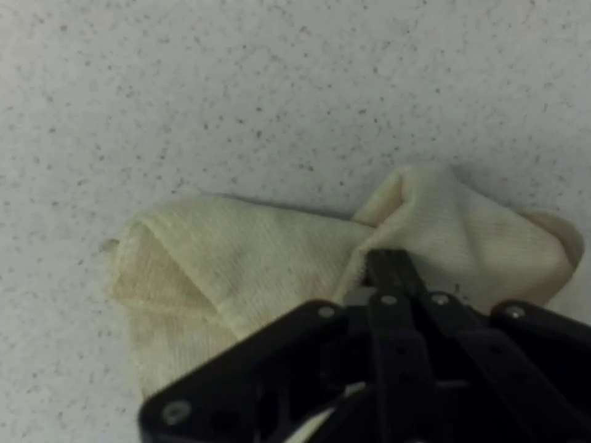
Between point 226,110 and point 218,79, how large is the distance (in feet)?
0.037

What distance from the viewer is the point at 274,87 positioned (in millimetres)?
169

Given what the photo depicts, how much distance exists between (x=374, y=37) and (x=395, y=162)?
1.93 inches

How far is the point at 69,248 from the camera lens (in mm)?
174

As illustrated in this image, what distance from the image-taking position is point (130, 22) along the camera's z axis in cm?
15.5

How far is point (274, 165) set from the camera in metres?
0.178

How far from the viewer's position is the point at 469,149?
191mm

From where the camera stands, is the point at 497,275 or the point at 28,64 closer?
the point at 28,64

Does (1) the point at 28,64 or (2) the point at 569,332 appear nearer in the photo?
(2) the point at 569,332

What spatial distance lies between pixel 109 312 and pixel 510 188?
179 mm

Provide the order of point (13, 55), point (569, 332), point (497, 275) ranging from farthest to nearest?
1. point (497, 275)
2. point (13, 55)
3. point (569, 332)

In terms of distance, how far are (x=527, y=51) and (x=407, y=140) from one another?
0.061 meters

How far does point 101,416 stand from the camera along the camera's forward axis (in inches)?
7.69

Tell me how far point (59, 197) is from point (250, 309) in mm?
82

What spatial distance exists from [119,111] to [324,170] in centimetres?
8.0

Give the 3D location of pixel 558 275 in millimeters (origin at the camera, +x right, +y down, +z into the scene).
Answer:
(104, 22, 178)

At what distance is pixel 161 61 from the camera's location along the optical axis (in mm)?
160

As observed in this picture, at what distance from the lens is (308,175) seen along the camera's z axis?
182mm

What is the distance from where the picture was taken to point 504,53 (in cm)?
18.2

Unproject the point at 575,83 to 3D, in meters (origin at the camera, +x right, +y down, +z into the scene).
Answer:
(0.120, -0.059, 0.191)

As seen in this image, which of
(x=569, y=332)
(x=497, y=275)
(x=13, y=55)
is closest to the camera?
(x=569, y=332)

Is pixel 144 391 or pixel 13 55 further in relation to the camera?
pixel 144 391

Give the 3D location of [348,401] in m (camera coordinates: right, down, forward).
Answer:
(0.011, 0.037, 0.093)
